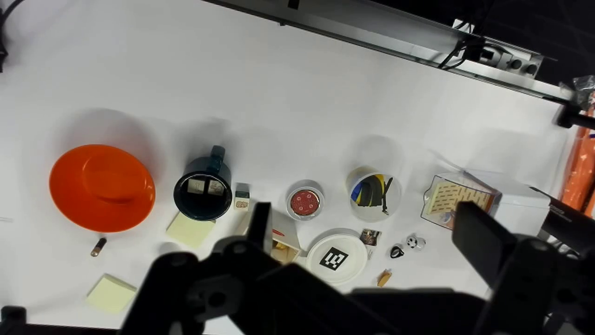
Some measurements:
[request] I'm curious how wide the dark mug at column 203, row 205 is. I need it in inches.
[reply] 3.9 in
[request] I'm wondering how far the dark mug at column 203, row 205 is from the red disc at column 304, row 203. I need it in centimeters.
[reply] 22.0 cm
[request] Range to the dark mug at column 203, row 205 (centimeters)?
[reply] 66.4 cm
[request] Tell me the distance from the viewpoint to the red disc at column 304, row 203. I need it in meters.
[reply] 0.757 m
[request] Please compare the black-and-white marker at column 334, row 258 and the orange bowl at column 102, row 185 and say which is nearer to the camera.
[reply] the orange bowl
